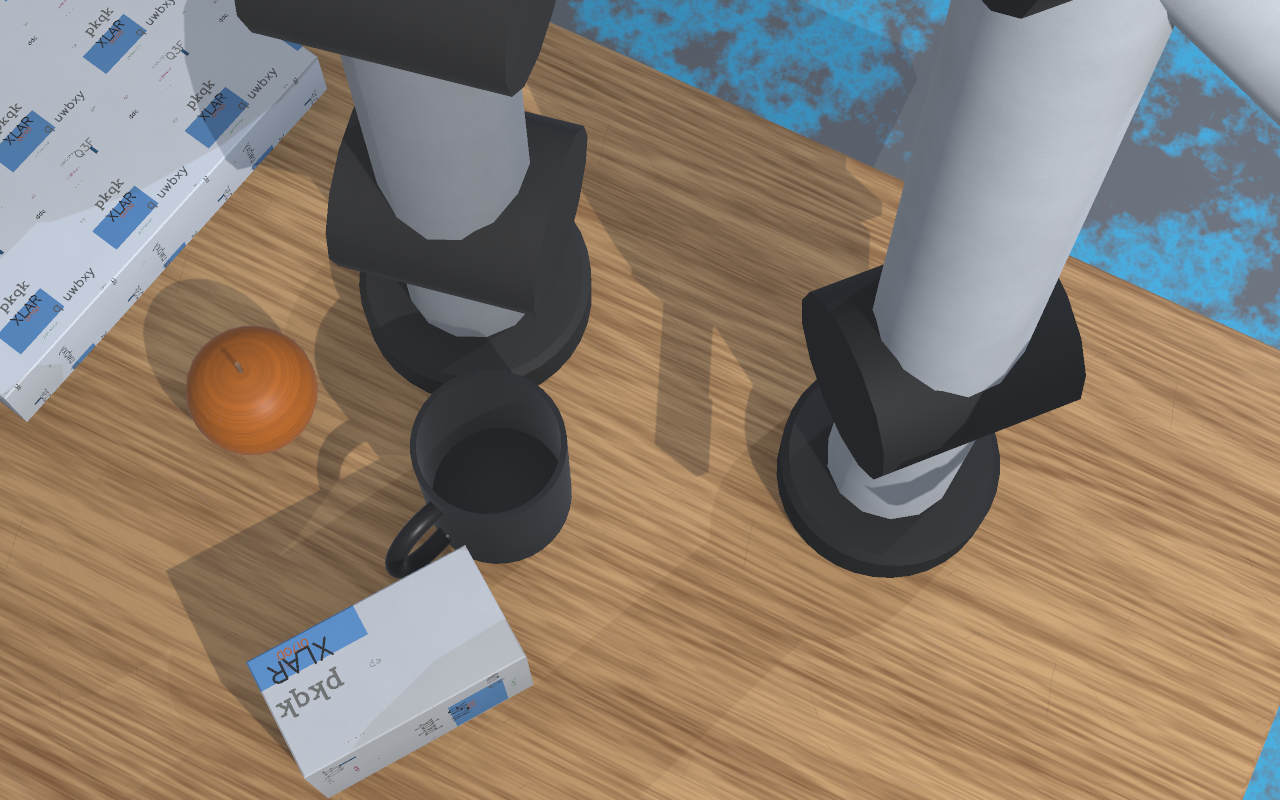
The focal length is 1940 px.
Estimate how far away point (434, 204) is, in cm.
85.8
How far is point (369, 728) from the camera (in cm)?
91.0
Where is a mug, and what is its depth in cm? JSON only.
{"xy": [486, 470], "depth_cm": 102.7}
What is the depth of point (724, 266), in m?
1.07
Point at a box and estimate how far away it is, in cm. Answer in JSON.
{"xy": [391, 673], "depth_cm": 91.8}
